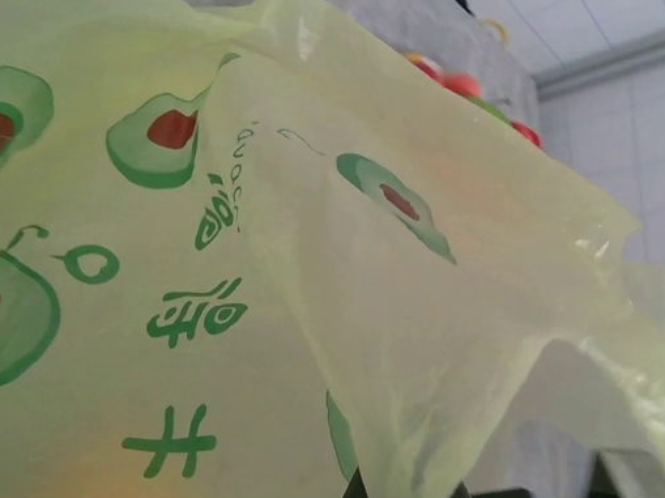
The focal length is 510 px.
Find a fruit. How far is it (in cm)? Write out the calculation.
Position in the image: (461, 80)
Edge pixels: (447, 76), (482, 93)
Size in pixels = sqrt((482 - 447)**2 + (93 - 76)**2) = 39 px
True size ~ 3.7 cm
Distance = focal length * true size / size in pixels = 510 * 3.7 / 39 = 48.4 cm
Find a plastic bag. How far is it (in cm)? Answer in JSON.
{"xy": [200, 310], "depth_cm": 20.8}
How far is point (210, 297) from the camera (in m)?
0.209
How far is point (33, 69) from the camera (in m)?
0.183
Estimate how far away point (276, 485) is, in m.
0.205
